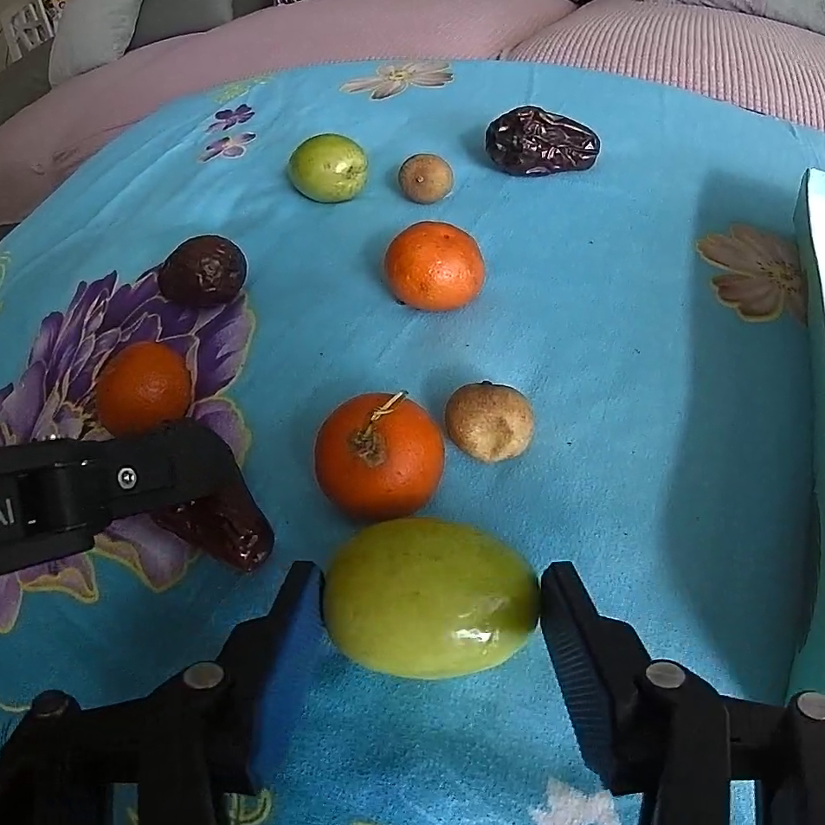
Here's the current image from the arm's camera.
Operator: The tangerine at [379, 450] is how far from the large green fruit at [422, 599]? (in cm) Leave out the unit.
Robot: 4.2
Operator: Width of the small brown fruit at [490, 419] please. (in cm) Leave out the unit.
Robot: 2.5
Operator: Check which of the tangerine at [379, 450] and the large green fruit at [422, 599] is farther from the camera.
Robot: tangerine
